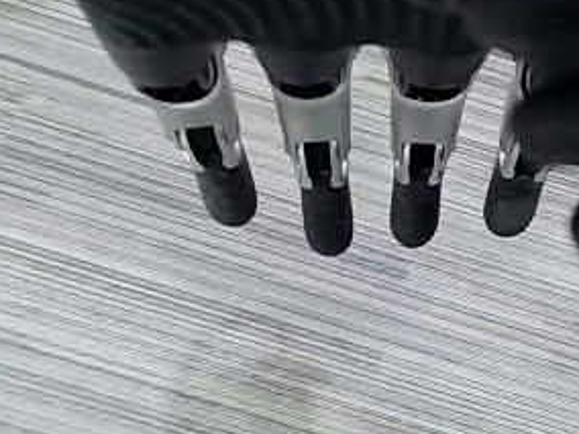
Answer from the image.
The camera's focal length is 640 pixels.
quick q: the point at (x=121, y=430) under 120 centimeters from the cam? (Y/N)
Y
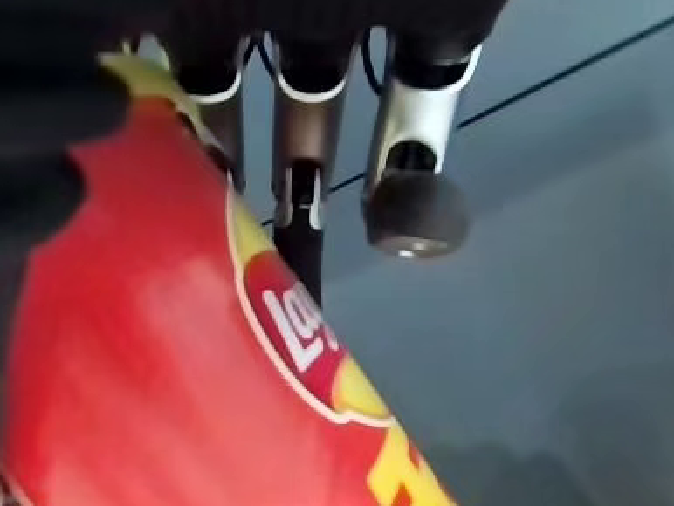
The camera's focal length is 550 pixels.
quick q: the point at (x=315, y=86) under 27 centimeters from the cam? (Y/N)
Y
